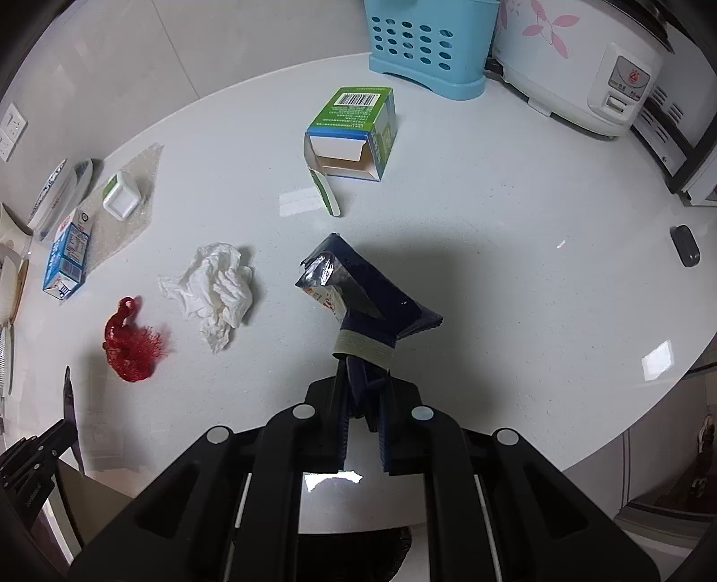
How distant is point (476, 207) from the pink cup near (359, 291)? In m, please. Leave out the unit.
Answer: No pink cup visible
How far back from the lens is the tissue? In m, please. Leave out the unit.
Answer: 0.155
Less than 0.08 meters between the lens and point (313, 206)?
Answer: No
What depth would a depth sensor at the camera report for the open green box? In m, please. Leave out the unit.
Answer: 0.166
